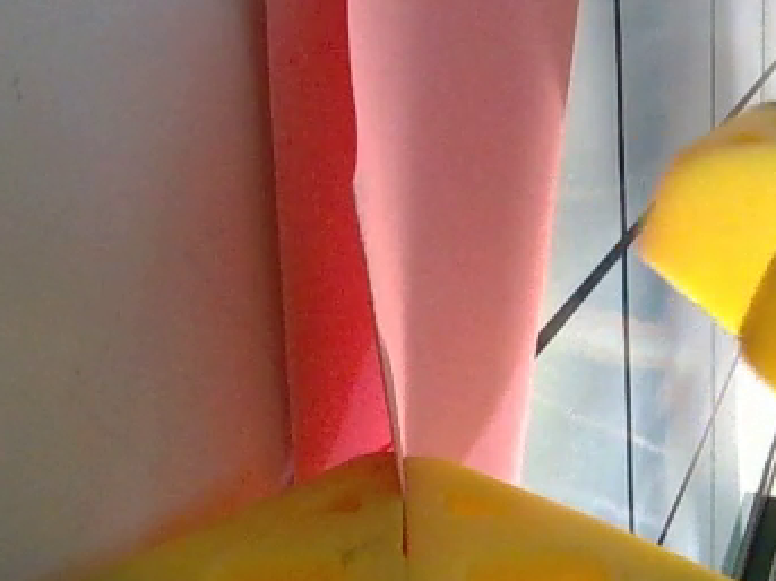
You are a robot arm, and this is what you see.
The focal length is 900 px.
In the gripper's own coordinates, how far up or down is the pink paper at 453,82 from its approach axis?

Up: 1.2 inches.

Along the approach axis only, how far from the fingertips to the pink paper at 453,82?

Approximately 1.6 inches.

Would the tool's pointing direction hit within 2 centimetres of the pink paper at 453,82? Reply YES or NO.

NO.

